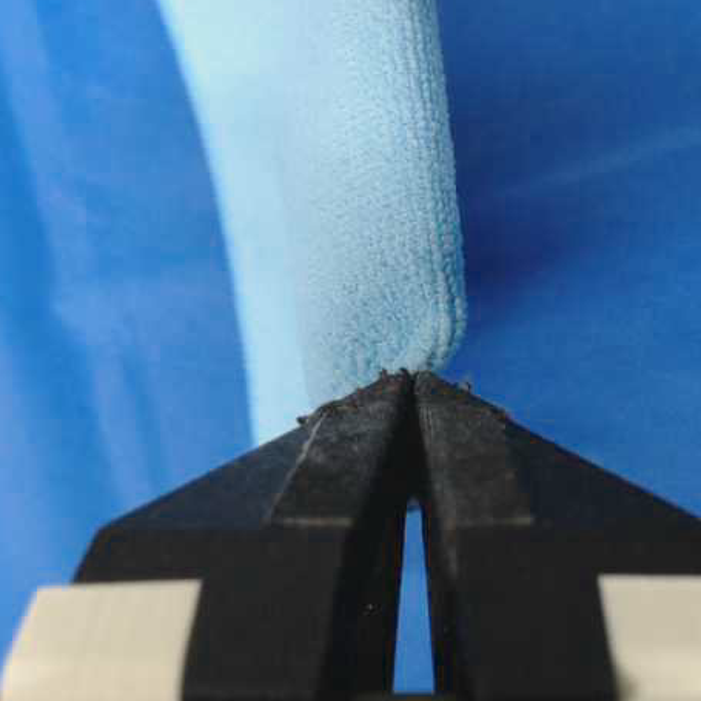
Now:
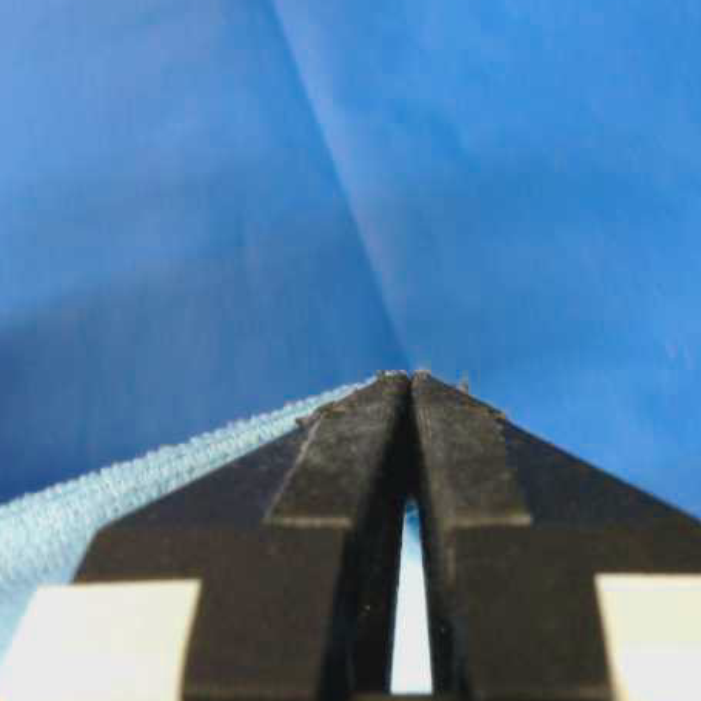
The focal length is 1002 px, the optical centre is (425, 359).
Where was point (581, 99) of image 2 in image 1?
out of view
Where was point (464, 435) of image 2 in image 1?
on the gripper
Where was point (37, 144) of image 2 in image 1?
out of view
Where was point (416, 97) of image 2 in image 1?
out of view
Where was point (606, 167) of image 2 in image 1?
out of view
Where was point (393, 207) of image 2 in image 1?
out of view
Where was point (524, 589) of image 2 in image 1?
on the gripper
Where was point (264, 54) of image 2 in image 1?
out of view
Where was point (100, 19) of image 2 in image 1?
out of view
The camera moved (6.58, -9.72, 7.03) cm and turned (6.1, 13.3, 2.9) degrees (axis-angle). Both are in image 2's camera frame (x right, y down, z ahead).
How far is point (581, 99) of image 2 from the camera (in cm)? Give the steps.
Match in image 1: out of view, so can't triangulate
Depth by eye ≈ 30.6 cm
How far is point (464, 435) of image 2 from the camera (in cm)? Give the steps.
Match in image 1: it moves with the camera, so can't triangulate
Depth by eye ≈ 11.4 cm
